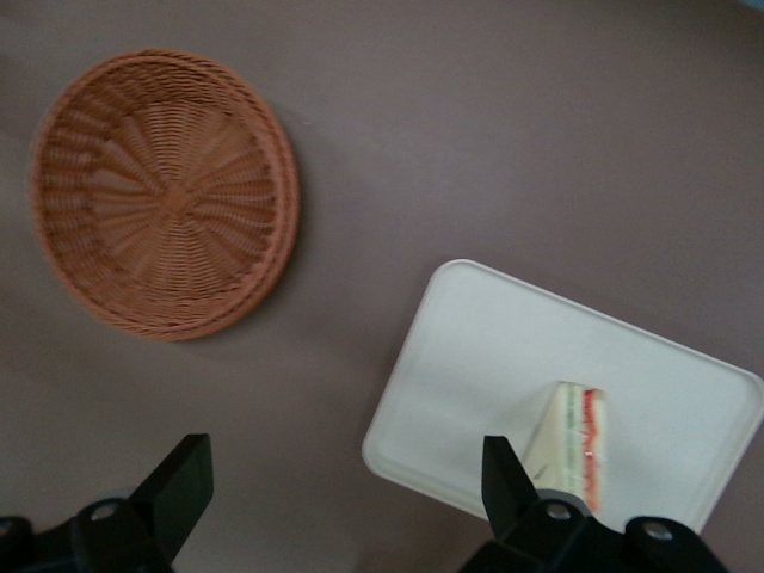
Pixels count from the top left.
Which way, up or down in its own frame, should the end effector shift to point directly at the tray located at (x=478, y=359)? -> down
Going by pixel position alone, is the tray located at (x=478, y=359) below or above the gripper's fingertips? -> Above.
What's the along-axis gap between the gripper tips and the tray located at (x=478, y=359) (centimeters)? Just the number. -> 34.0
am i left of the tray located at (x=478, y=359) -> Yes.
